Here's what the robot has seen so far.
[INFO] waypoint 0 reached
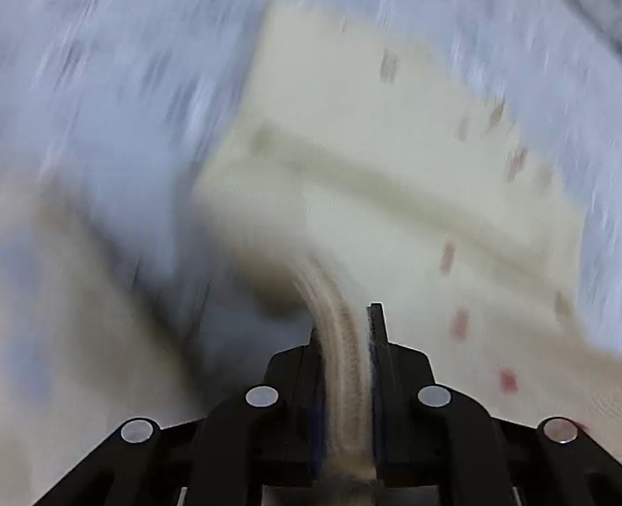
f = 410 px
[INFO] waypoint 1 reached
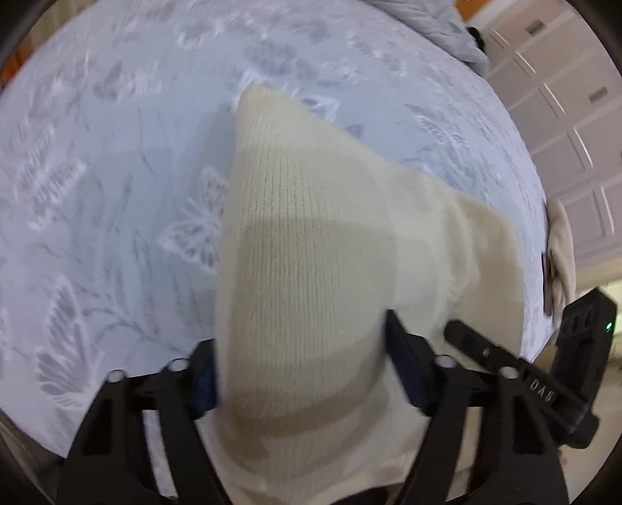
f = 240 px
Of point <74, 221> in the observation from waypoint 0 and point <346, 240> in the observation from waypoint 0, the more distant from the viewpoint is point <346, 240> in the observation from waypoint 0.
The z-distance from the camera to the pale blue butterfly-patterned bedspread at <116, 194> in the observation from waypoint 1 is 135 mm.
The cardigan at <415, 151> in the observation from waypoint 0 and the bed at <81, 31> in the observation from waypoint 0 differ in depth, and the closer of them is the bed.
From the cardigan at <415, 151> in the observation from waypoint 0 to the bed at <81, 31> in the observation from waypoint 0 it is 343 mm.
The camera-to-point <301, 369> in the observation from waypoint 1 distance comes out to 85 mm.
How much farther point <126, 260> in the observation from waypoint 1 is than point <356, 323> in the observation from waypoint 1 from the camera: 31 mm.
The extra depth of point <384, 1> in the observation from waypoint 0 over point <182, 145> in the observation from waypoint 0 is 155 mm.
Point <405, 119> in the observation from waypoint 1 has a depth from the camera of 273 mm.
